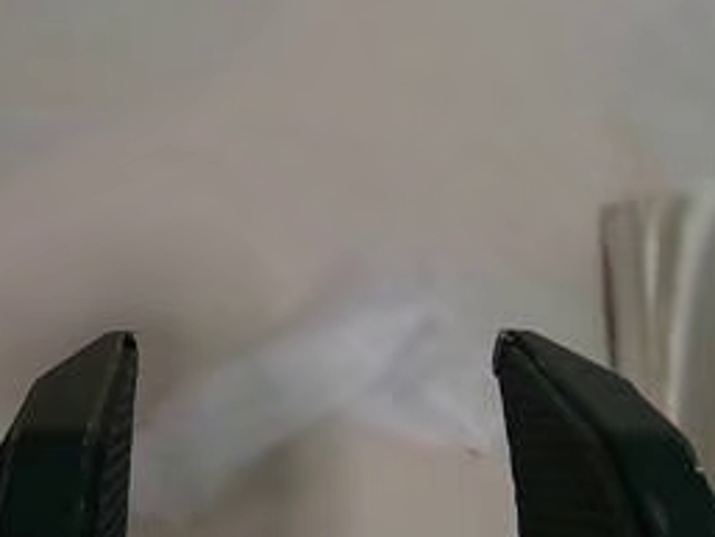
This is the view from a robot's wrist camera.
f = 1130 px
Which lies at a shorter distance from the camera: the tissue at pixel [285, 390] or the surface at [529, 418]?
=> surface at [529, 418]
